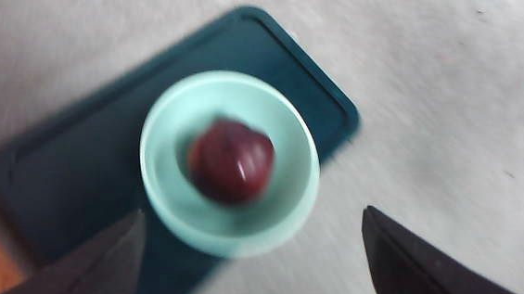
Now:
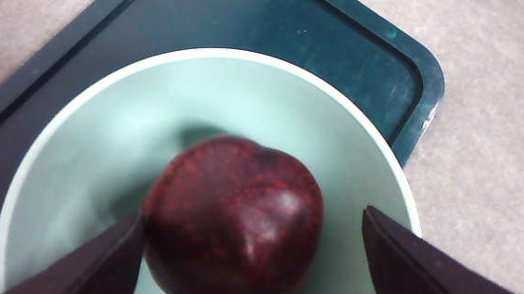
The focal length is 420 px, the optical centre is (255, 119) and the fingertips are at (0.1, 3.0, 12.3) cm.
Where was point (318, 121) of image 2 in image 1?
[282, 121]
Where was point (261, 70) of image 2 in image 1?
[261, 92]
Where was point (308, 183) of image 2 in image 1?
[269, 147]
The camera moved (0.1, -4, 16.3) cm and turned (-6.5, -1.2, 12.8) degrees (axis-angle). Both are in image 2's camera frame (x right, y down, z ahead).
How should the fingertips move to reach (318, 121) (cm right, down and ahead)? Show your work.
Match in image 1: (282, 121)
Lens distortion: small
With the camera's turn undone = (282, 121) rotated by (6.5, 1.2, -12.8) degrees = (285, 66)
Disparity in y = 66 - 121 = -55 px
Pixels from centre = 66 - 119 = -53 px
Depth = (focal length × move down - pixels from centre × move ahead) / disparity = (420 × (-4) - (-53) × 16.3) / (-55) = (-1680 - (-863.9)) / (-55) = -816.1 / (-55) = 14.8 cm
Right of the camera = (x - centre x) × depth / focal length = (318 - 255) × 14.8 / 420 = 2.2 cm
Down from the camera = (y - centre y) × depth / focal length = (121 - 119) × 14.8 / 420 = 0.1 cm
From the fingertips = (right, down, depth) - fingertips = (2.2, 0.1, 14.8) - (0.1, 3.0, 12.3) = (2.1, -2.9, 2.5) cm
Between the fingers? no
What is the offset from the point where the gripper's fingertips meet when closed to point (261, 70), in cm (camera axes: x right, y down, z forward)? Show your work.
Match in image 1: (261, 92)
Lens distortion: small, but the parallax is too slight for a reliable depth
Estimated depth ≈ 14.6 cm
Right of the camera = (x - centre x) × depth / focal length = (261 - 255) × 14.6 / 420 = 0.2 cm
Down from the camera = (y - centre y) × depth / focal length = (70 - 119) × 14.6 / 420 = -1.7 cm
From the fingertips = (right, down, depth) - fingertips = (0.2, -1.7, 14.6) - (0.1, 3.0, 12.3) = (0.1, -4.7, 2.3) cm
Between the fingers? no
